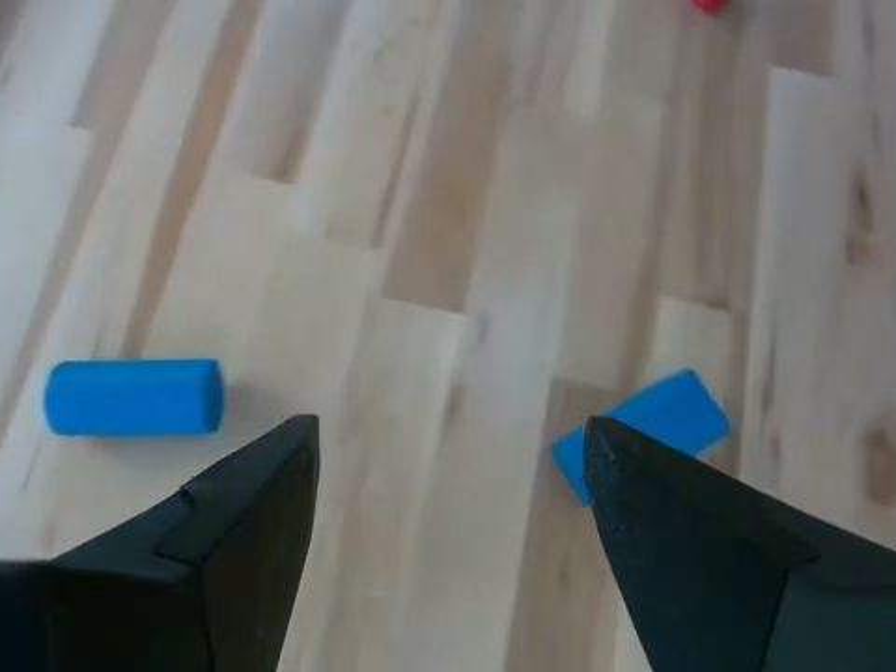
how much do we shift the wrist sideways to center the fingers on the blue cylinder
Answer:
Should be 4.8 inches left.
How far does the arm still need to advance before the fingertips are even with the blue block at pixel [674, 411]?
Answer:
4.6 inches in the pointing direction.
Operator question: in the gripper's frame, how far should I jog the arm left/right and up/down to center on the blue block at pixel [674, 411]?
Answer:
The gripper should go 3.7 inches right and 2.0 inches down.
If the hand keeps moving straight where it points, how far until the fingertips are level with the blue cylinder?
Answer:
That'd be 4.5 inches.
